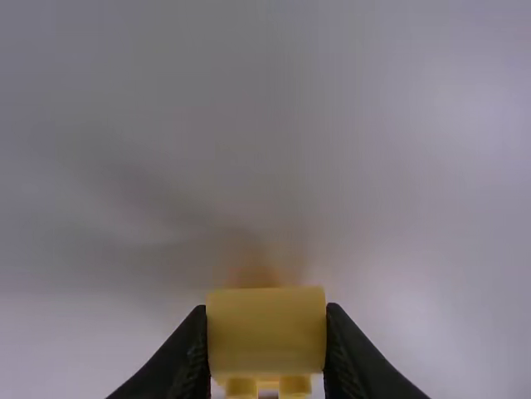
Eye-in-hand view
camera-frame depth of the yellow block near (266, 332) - 84 millimeters
